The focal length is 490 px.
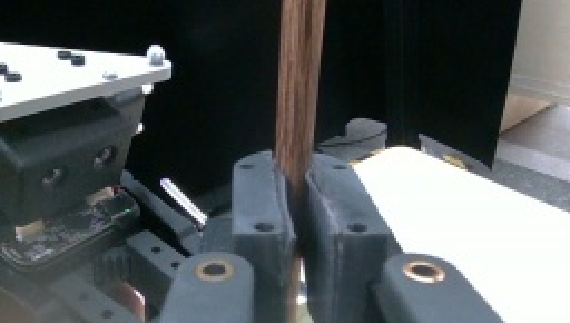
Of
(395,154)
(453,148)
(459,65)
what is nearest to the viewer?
(395,154)

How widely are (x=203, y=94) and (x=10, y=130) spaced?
1.31 metres

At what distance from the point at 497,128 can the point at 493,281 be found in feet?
3.67

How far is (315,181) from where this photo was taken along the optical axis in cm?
9.7

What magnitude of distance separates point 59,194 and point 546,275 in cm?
43.4

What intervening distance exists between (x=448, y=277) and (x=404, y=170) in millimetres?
573

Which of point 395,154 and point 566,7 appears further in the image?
point 566,7

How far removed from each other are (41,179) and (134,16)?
3.868ft

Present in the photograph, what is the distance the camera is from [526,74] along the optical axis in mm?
1706

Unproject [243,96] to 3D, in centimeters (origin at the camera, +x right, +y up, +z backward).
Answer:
(-13.2, 20.3, -151.6)

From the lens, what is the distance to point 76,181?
0.16 m

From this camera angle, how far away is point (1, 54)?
15.4cm

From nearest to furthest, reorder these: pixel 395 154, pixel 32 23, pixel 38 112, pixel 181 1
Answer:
pixel 38 112 → pixel 395 154 → pixel 32 23 → pixel 181 1

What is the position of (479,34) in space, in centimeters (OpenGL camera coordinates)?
(53.7, 35.3, -138.9)

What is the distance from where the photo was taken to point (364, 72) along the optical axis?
1794 millimetres

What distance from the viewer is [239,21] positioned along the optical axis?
141.2 centimetres

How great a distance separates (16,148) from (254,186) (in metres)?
0.08

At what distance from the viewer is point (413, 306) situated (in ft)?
0.21

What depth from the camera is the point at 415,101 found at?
170.1 centimetres

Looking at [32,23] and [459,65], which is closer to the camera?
[32,23]

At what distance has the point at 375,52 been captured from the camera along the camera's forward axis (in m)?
1.73

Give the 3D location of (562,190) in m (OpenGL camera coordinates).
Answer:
(0.897, -0.094, -1.644)

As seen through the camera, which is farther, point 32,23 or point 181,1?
point 181,1
